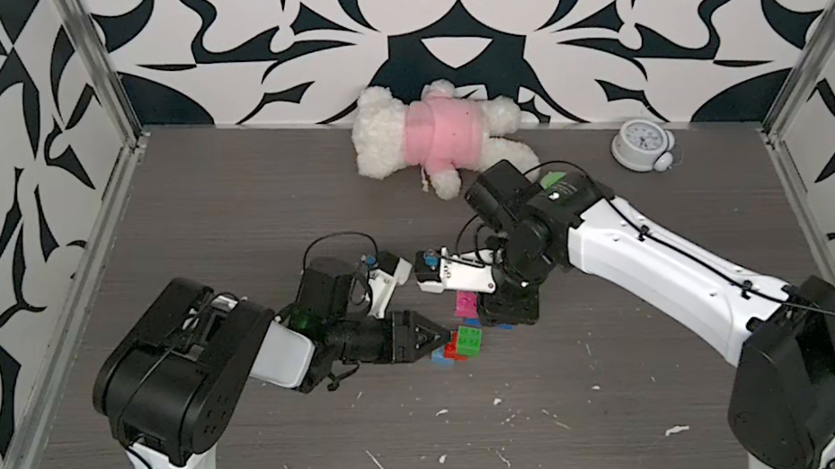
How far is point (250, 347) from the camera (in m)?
0.549
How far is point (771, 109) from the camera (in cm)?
125.3
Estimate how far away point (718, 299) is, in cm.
52.4
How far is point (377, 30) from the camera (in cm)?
112.3
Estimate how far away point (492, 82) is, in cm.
120.5
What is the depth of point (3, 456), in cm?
90.9
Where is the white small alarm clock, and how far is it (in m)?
(644, 146), 1.160 m
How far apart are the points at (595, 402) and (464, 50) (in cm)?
59.6
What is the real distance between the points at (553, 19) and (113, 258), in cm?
79.7
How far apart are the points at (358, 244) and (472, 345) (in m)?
0.227
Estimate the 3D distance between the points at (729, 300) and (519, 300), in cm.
28.6
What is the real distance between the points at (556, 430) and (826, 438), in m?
0.416
